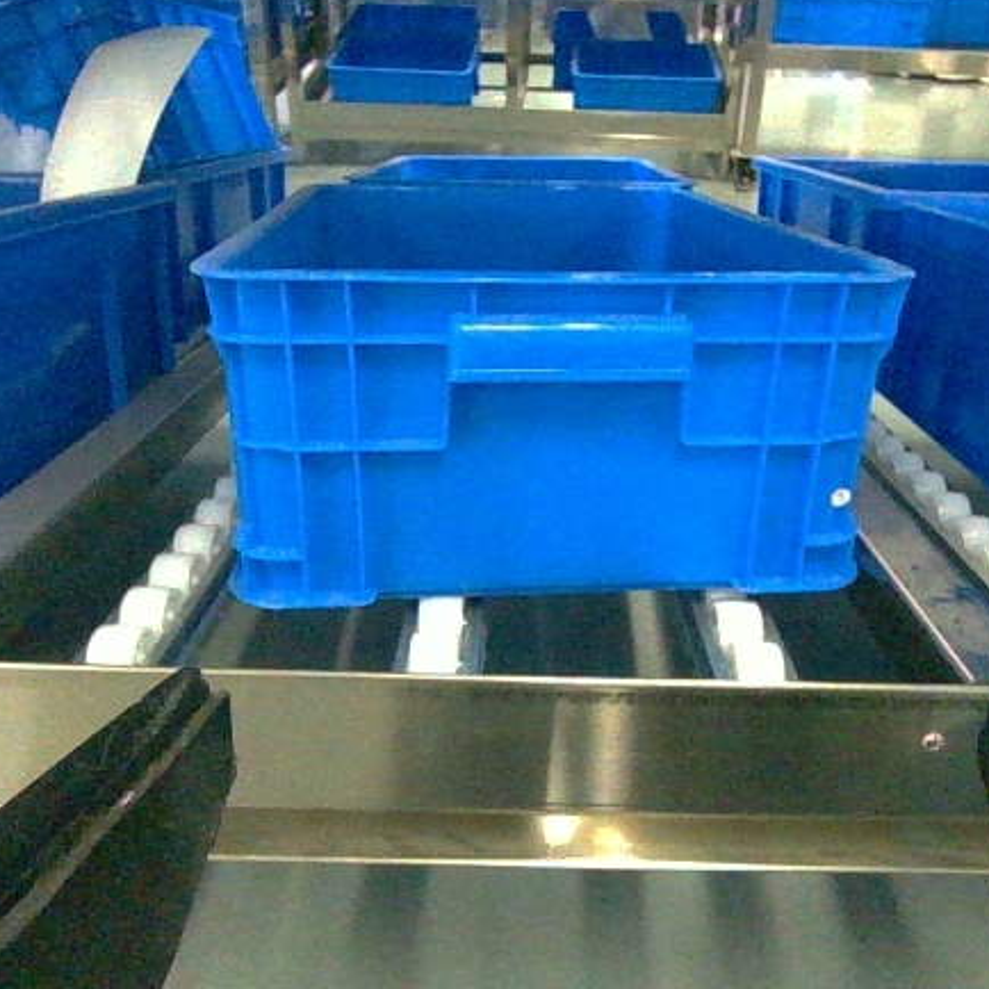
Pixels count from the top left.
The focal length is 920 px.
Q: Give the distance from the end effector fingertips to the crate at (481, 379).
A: ~286 mm
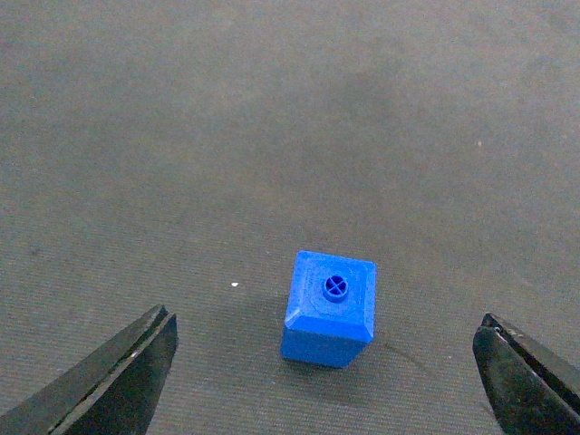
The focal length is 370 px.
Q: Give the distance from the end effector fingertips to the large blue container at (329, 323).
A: ~84 mm
